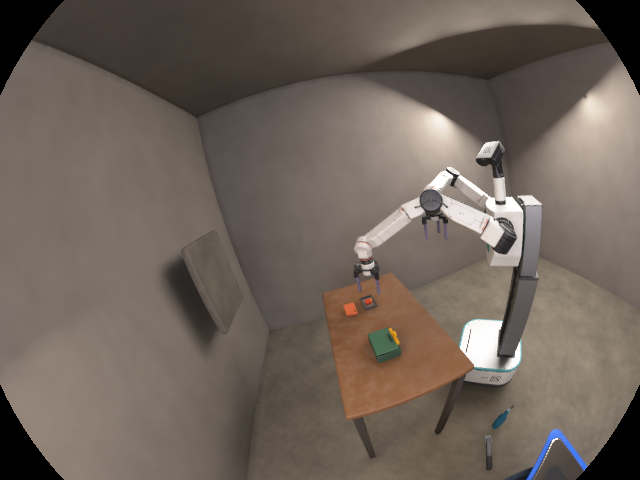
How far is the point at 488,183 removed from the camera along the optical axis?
2.108 m

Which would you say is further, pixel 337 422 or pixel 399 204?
pixel 399 204

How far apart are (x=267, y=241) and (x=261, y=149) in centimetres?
91.1

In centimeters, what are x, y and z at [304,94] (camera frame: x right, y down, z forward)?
(-15.1, -141.9, 172.3)

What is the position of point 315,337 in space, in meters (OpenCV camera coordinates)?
(-0.048, 1.031, 2.076)

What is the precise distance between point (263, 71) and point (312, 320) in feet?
8.490

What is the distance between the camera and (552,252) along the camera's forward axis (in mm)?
1564

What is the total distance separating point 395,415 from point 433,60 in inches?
123.59

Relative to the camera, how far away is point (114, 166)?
2.111 ft

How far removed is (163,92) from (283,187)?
54.94 inches

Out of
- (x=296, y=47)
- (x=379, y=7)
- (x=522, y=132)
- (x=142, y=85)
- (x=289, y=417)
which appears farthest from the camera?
(x=522, y=132)

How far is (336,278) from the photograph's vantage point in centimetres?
225.0

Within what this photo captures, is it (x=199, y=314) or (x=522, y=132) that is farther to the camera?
(x=522, y=132)

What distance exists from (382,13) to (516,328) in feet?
6.913

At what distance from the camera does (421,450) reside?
0.702 m

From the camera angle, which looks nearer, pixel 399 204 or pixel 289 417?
pixel 289 417

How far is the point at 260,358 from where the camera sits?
5.991 ft

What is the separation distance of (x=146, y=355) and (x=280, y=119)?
206.8cm

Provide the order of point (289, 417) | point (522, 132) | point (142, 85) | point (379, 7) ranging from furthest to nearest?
point (522, 132) → point (289, 417) → point (142, 85) → point (379, 7)

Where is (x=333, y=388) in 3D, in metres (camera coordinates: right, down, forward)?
(0.108, 1.187, 1.402)

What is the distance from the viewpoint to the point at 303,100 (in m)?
1.741

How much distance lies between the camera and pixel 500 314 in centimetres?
143.5

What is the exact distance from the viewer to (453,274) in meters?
2.364
